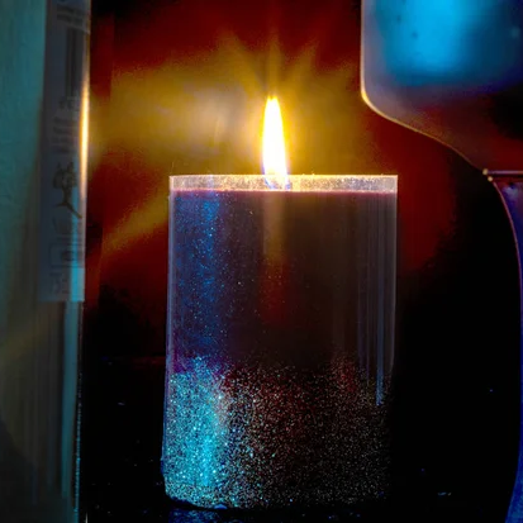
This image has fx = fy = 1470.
What is the distance between the camera and the surface at [229, 328]?
1) 0.94 meters
2) 0.21 meters
3) 0.10 meters
4) 0.45 meters

4

the surface at [388, 350] vs the surface at [505, 55], which is further away
1) the surface at [388, 350]
2) the surface at [505, 55]

1

is the camera less than 0.7 meters away from the surface at [445, 79]
1) Yes
2) No

1

